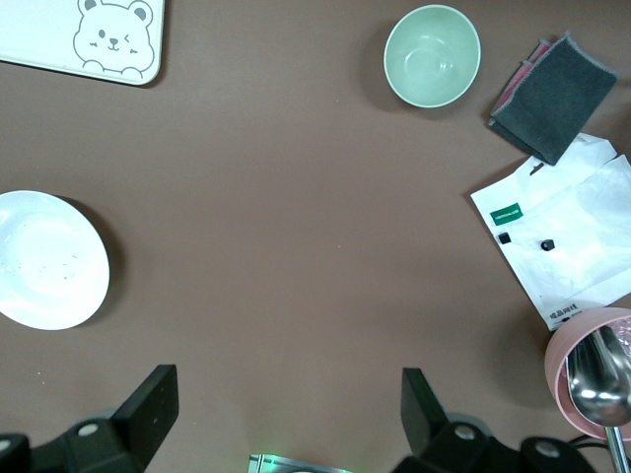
<question>Depth of the metal spoon located at (x=597, y=379) from the viewer?</question>
<answer>approximately 55.1 cm</answer>
<question>Depth of the spot at (x=483, y=374) from the viewer?</question>
<answer>approximately 62.4 cm</answer>
<question>Depth of the spot at (x=217, y=421) from the viewer?</question>
<answer>approximately 66.6 cm</answer>
<question>Depth of the spot at (x=11, y=278) from the viewer?</question>
<answer>approximately 60.2 cm</answer>
<question>Depth of the spot at (x=285, y=70) from the viewer?</question>
<answer>approximately 53.0 cm</answer>
